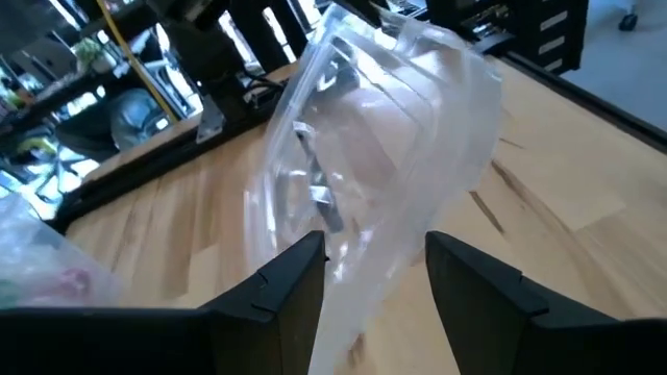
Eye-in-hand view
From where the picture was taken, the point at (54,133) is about 6.9 feet away.
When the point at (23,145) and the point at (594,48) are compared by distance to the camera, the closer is the point at (594,48).
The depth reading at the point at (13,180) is 9.4 feet.
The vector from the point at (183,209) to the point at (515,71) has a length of 1.6 feet.
